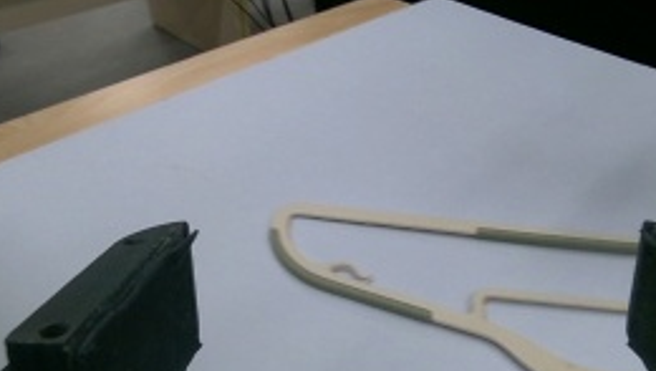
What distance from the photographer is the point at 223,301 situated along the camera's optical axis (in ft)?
1.033

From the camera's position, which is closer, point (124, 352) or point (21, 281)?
point (124, 352)

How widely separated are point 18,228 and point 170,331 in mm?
333

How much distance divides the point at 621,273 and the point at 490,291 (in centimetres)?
8.8

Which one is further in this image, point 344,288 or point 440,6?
point 440,6

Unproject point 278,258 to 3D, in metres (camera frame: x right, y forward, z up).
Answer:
(-0.030, 0.341, -0.046)

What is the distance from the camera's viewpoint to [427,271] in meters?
0.331

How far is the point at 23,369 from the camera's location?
0.064 meters

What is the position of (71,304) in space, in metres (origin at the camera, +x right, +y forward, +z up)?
(-0.033, 0.071, -0.015)

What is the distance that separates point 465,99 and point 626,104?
149 millimetres

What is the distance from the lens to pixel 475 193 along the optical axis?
0.390m

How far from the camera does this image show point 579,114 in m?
0.476

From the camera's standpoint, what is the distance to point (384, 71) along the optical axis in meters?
0.544

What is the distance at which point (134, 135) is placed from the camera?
45.5 centimetres

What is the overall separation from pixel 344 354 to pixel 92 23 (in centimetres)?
220.8

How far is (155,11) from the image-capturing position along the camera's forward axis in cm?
212.4

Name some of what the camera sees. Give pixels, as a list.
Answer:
- hanger (526, 354)

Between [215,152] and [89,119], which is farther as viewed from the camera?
[89,119]
